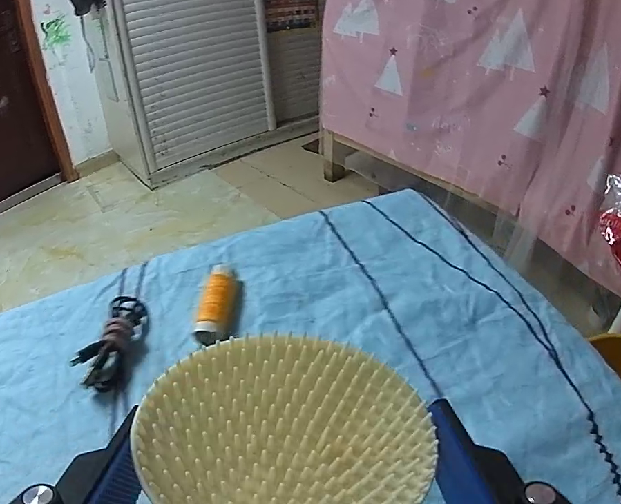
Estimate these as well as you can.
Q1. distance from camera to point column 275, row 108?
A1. Point column 275, row 108 sits about 231.4 centimetres away.

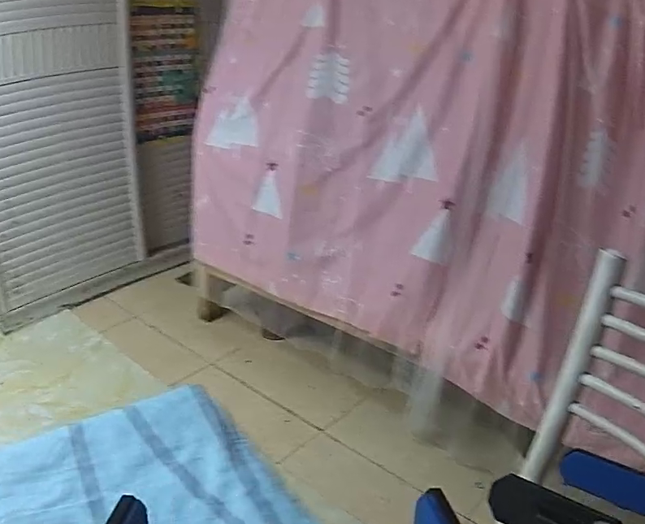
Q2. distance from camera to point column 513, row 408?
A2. Point column 513, row 408 sits about 116.6 centimetres away.

